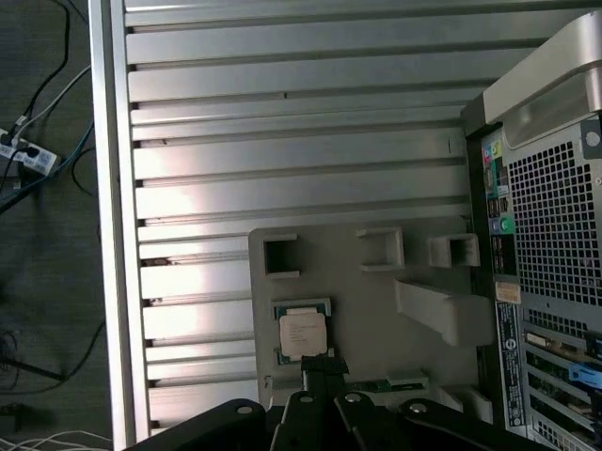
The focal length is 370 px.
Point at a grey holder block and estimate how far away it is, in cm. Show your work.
Pixel: (463, 318)
Opposite edges: (440, 333), (448, 291)
Size in pixels = sqrt((448 - 440)^2 + (333 - 291)^2) = 43 px
Physical size ≈ 2.9 cm
Depth = focal length * physical size / size in pixels = 370 * 2.9 / 43 = 25.0 cm
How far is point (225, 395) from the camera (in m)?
0.365
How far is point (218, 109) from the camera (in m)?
0.375
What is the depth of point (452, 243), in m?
0.353
